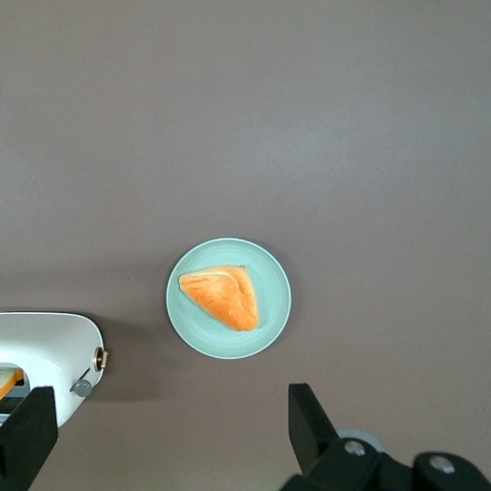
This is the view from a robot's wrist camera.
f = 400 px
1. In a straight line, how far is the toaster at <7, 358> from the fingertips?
44.9 centimeters
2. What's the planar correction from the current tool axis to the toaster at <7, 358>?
left 24.8 centimeters, down 14.1 centimeters
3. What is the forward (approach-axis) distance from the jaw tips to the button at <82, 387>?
35.6 centimeters
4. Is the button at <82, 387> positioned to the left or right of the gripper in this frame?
left
